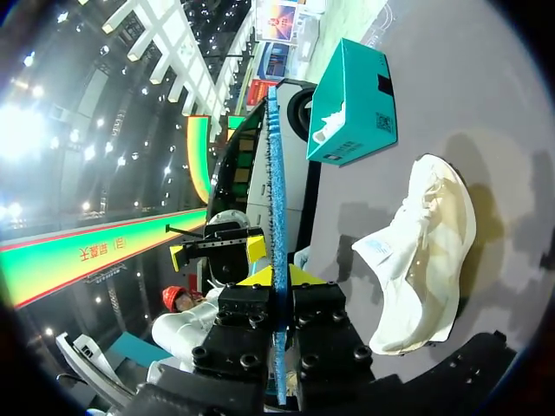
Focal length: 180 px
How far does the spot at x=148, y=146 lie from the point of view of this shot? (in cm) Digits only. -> 475.5
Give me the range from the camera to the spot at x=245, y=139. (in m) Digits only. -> 2.657
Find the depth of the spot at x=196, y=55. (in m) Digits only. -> 5.208
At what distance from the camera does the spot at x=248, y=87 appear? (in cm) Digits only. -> 601.7
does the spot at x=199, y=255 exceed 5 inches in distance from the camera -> Yes.
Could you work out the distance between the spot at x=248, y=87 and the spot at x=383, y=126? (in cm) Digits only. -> 715.6
